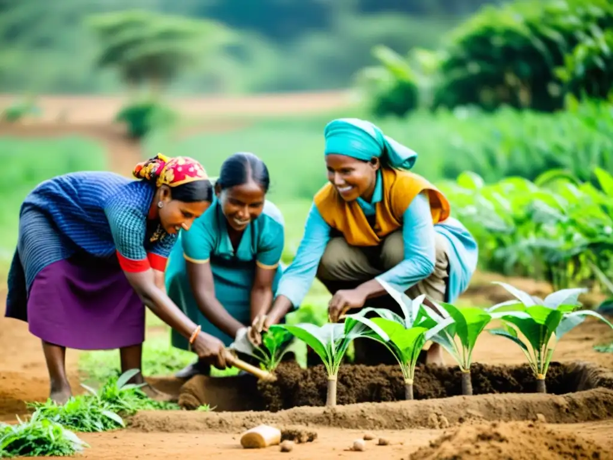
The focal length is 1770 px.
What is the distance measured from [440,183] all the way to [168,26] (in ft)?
56.7

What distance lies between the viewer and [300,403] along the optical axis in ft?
23.7

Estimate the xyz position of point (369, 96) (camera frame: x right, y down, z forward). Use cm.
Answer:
(100, -213, 2811)

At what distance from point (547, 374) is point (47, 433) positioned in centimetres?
224

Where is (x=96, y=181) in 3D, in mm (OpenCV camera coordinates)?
(-927, -212, 7785)

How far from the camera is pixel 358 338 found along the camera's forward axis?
8469 millimetres

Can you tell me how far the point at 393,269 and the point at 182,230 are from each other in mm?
1163

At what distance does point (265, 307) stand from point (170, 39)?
78.0 feet

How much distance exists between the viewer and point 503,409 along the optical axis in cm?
634

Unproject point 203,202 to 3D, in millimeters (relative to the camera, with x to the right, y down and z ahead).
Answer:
(-420, -112, 7234)

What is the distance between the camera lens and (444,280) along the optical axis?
8258 millimetres

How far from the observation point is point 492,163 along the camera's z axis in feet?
59.5

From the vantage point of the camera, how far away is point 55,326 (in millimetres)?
7711

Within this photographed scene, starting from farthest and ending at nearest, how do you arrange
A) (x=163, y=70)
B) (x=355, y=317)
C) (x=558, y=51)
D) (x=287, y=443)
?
(x=163, y=70) > (x=558, y=51) > (x=355, y=317) > (x=287, y=443)

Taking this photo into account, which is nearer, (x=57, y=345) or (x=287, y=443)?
(x=287, y=443)

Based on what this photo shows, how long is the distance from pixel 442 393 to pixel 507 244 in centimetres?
544

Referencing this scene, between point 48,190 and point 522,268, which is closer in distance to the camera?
point 48,190

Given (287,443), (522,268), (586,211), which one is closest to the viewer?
(287,443)

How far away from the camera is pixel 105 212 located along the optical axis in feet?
24.8

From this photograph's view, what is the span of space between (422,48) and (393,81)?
5272 mm

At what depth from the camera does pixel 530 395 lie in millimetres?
6480

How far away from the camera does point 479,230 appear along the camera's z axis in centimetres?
1313
